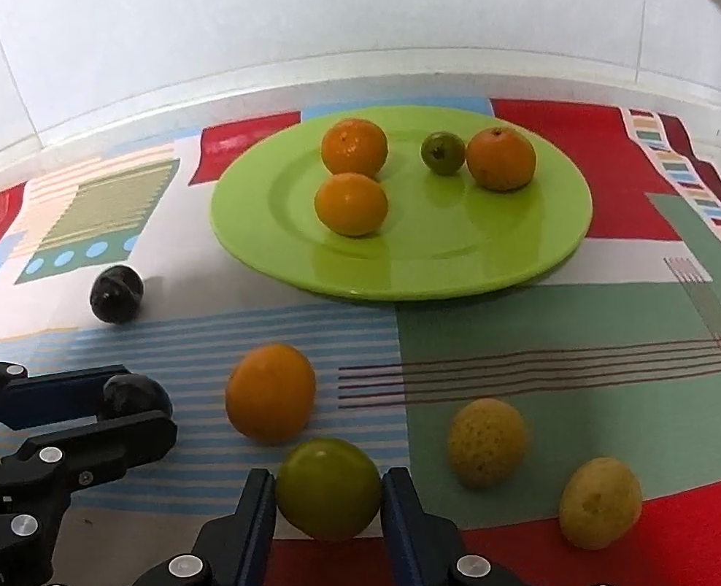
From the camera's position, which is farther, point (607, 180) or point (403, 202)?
point (607, 180)

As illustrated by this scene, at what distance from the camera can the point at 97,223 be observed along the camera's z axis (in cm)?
29.3

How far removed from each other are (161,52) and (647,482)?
0.434 metres

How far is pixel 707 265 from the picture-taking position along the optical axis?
0.209m

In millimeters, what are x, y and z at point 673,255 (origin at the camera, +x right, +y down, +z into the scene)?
(182, -29, 216)

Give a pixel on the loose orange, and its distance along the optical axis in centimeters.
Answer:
(269,390), 14.0 centimeters

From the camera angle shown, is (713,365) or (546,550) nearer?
(546,550)

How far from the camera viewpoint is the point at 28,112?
33.6 cm

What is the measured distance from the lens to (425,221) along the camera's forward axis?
0.783 feet

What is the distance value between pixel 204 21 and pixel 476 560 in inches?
15.59

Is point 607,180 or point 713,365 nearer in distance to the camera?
point 713,365

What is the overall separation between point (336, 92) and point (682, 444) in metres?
0.339

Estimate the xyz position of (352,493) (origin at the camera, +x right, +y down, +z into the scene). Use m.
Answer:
(-0.001, 0.049, 0.102)

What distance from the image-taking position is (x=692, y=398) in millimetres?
149

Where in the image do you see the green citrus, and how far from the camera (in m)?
[328,498], 0.101 m

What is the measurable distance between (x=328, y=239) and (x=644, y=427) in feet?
0.562

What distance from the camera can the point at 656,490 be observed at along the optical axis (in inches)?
4.84

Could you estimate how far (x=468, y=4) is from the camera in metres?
0.308

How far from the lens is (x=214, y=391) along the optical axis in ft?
0.564
